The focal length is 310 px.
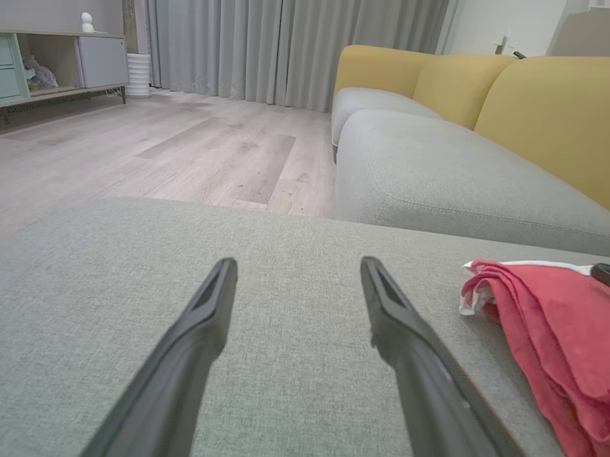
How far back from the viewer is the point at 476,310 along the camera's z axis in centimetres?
23.6

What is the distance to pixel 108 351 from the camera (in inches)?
6.95

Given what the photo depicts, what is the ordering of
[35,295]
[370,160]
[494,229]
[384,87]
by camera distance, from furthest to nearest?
[384,87], [370,160], [494,229], [35,295]

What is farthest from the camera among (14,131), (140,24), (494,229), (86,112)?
(140,24)

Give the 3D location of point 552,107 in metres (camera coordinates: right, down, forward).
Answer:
(0.783, -0.383, 0.991)

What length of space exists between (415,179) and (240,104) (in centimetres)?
292.5

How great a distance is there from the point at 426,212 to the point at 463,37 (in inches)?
106.61

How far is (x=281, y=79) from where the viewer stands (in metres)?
3.381

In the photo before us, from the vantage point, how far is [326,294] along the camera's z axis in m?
0.241

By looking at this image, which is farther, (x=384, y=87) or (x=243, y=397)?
(x=384, y=87)

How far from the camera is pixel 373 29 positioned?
3.149 meters

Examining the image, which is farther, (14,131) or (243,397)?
(14,131)

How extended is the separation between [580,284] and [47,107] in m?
2.898

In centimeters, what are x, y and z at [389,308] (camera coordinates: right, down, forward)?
(2.2, 2.1, 8.1)

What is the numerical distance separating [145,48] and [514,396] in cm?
389.7

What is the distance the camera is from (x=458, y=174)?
657 mm

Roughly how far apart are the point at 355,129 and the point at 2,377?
46.25 inches

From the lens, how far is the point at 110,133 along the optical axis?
1779 millimetres

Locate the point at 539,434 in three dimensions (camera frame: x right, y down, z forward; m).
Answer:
(0.127, 0.112, 0.160)

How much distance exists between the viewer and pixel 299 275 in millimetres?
259

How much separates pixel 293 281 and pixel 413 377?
0.186 metres

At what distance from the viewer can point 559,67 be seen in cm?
102.6
